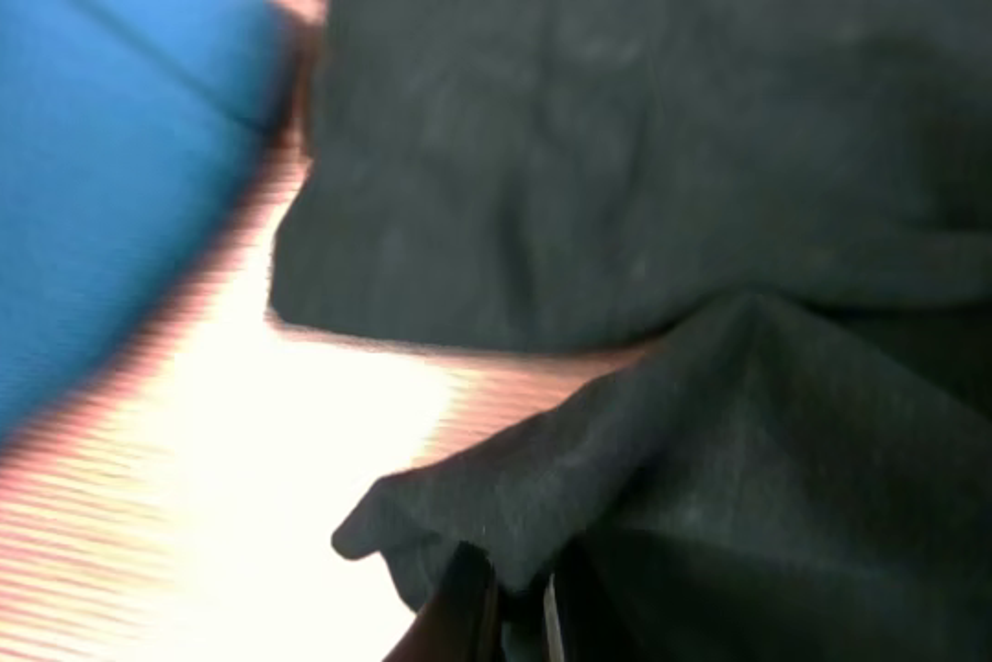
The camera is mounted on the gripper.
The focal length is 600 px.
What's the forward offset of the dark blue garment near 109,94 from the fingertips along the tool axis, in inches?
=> 1.7 inches in the pointing direction.
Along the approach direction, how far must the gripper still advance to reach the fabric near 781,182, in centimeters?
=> Around 2.7 centimeters forward.
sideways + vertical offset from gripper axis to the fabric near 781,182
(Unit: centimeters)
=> You'd move 4.2 centimeters right and 5.1 centimeters up.
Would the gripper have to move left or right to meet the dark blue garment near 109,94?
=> I'm going with left.
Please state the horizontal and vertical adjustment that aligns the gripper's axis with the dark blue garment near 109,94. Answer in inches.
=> Shift 2.9 inches left and 2.5 inches up.
